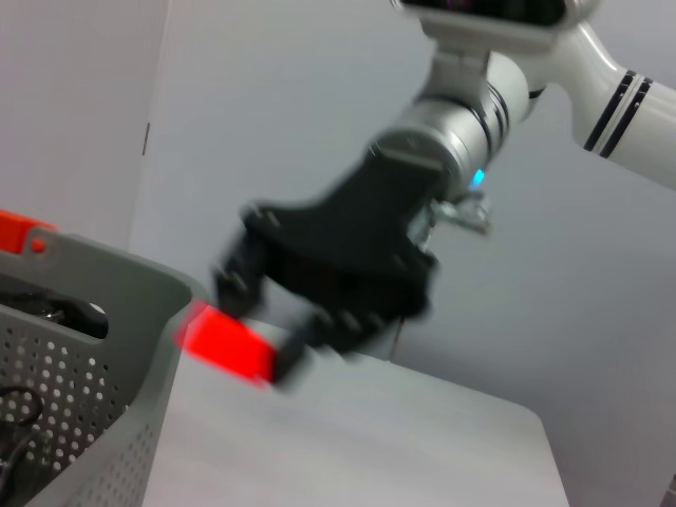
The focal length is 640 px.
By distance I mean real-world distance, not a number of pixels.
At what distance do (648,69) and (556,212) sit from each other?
7.45 inches

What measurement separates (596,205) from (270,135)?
41.0 centimetres

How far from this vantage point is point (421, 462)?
0.621m

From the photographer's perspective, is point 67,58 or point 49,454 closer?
point 49,454

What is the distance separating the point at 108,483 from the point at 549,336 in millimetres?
655

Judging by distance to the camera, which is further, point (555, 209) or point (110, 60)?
point (555, 209)

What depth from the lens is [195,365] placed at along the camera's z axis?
2.228 ft

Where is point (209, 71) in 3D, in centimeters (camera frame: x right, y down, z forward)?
(-15.1, -23.3, 80.8)

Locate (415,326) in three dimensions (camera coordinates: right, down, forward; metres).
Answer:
(0.114, 0.093, 0.861)

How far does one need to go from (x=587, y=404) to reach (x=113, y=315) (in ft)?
2.179

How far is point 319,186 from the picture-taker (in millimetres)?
834

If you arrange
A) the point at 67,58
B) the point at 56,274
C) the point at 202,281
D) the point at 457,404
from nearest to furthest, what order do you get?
1. the point at 56,274
2. the point at 67,58
3. the point at 457,404
4. the point at 202,281

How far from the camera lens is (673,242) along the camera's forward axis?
0.777m

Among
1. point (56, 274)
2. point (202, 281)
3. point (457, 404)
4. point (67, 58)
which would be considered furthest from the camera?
point (202, 281)

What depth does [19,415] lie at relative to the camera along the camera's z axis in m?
0.426

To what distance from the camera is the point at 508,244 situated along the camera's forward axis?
2.675 feet

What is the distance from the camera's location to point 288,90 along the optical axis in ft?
2.643

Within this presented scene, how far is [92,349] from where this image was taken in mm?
407

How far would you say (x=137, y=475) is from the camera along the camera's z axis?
351 mm

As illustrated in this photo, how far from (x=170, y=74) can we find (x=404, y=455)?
1.759 feet

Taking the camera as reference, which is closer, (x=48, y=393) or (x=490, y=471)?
(x=48, y=393)

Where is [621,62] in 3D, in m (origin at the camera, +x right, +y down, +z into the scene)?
(0.333, -0.223, 0.743)

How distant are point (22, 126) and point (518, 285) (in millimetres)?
591
